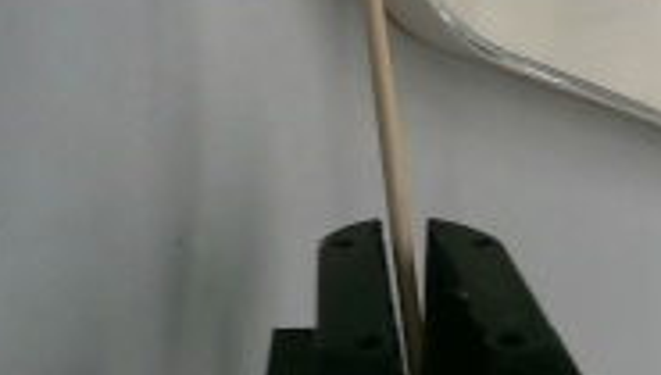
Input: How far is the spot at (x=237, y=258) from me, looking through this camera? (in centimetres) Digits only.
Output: 12.5
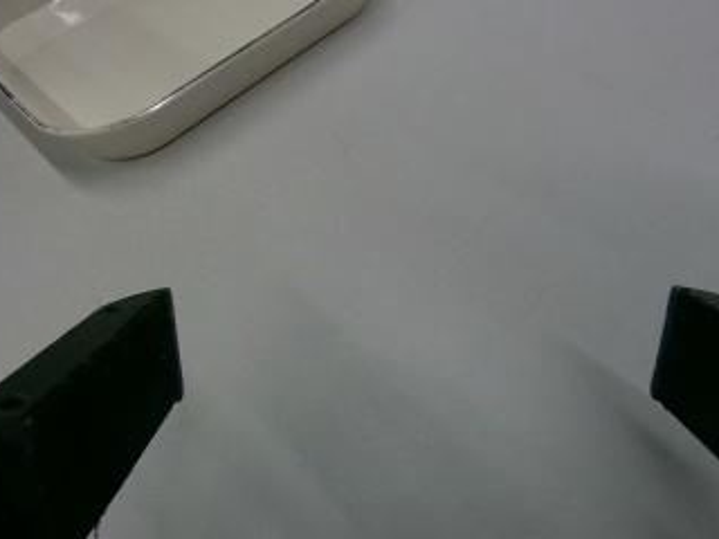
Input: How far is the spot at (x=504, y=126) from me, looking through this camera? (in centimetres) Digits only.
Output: 15.7
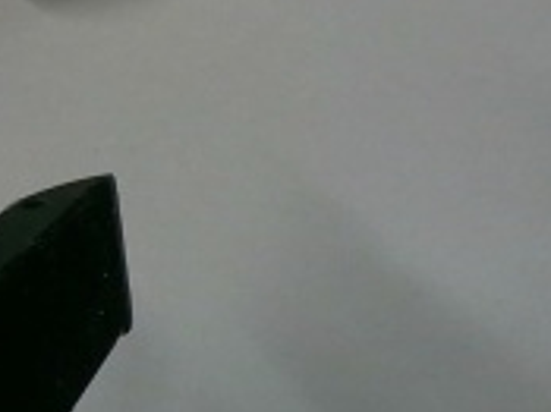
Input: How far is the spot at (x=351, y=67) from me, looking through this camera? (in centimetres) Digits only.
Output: 14.9
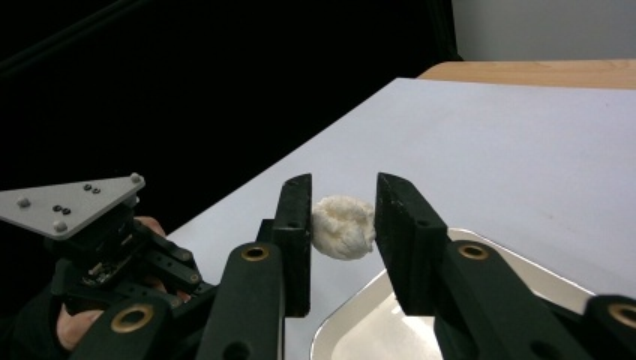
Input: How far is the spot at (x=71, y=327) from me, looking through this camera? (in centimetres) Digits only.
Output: 21.6
